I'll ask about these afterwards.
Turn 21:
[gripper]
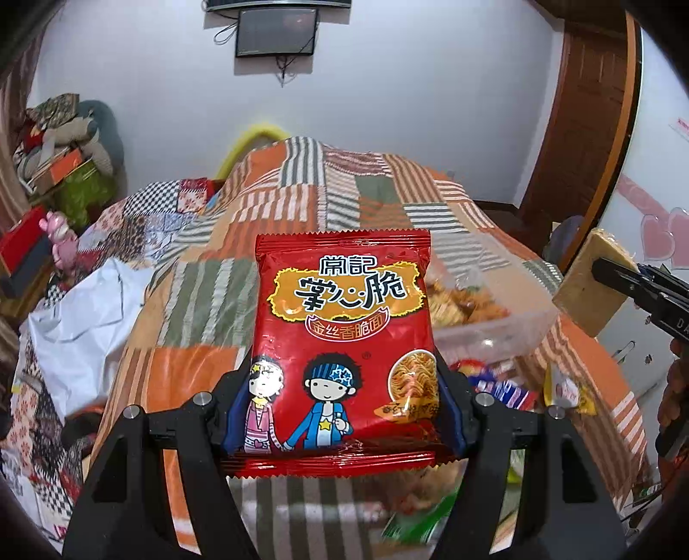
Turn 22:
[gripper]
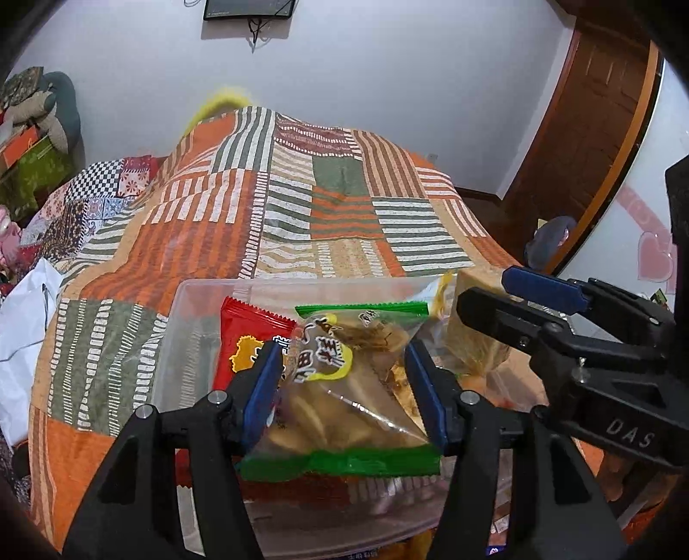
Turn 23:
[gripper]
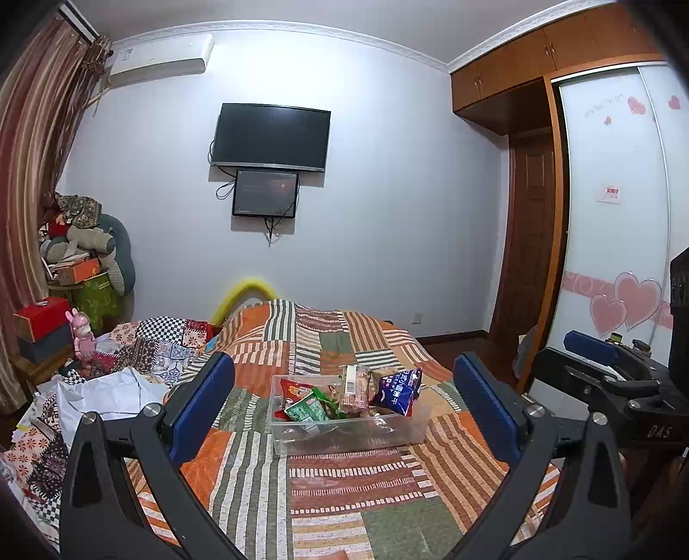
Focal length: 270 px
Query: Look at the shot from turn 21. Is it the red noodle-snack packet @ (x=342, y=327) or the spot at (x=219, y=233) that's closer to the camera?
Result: The red noodle-snack packet @ (x=342, y=327).
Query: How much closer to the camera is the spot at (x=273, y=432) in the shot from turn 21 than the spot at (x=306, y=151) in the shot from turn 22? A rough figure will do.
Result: 41cm.
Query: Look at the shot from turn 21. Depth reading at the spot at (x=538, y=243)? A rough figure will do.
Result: 174cm.
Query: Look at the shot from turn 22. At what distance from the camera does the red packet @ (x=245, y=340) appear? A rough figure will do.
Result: 14cm.
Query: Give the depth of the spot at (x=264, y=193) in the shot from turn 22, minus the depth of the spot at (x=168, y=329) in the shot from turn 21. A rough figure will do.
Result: 12cm.
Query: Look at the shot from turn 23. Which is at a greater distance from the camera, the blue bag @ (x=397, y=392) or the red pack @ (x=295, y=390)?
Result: The red pack.
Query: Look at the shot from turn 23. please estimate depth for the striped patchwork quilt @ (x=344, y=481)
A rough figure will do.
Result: 29cm.
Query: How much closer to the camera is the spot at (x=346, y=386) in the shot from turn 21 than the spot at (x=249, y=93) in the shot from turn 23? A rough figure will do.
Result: 130cm.
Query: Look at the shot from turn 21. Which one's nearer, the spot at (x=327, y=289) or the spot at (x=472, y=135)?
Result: The spot at (x=327, y=289).
